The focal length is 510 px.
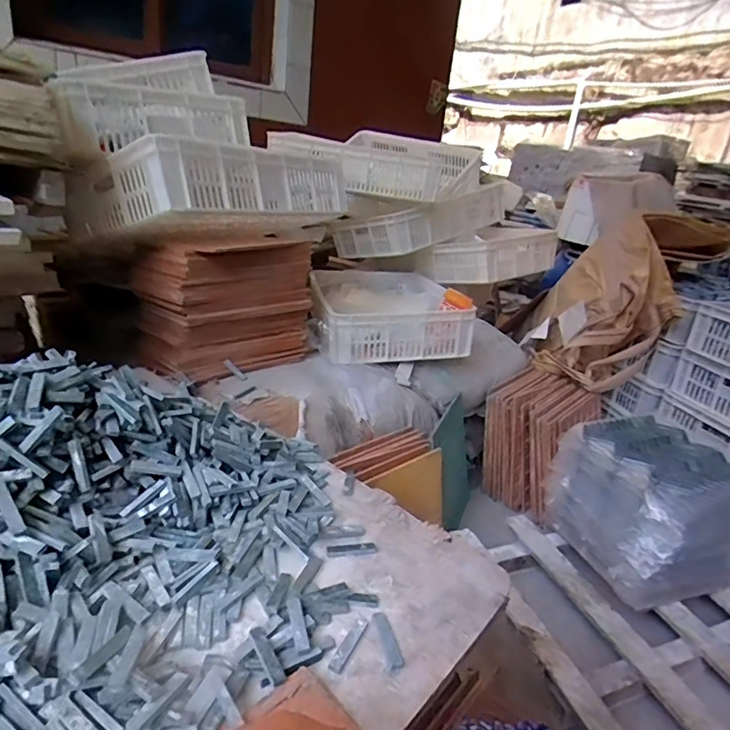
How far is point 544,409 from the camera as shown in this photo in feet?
4.806

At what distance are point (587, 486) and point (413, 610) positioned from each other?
0.766 meters

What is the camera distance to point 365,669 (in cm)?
49.7

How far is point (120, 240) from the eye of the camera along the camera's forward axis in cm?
110.4

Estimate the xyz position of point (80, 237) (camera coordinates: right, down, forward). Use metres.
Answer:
(-0.617, -0.276, 1.099)

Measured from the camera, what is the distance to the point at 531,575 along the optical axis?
47.60 inches

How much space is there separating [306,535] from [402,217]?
1.220 meters

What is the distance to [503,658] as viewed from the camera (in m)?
1.001

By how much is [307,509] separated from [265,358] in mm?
592

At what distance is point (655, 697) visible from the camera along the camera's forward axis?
0.922m

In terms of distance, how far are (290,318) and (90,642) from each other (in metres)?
0.856

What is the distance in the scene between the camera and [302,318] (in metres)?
1.258

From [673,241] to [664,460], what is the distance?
2.883ft

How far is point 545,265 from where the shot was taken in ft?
6.844

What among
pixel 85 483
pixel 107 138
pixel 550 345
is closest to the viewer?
pixel 85 483

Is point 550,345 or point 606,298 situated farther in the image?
point 550,345

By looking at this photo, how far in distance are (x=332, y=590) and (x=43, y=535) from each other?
0.316 m

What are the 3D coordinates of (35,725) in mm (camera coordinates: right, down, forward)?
(-258, 282, 397)

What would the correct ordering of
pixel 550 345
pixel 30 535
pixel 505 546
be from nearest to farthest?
pixel 30 535
pixel 505 546
pixel 550 345

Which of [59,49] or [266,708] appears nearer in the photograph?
[266,708]

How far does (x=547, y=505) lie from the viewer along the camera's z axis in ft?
4.359

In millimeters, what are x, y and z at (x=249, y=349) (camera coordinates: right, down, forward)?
(-270, -36, 1183)
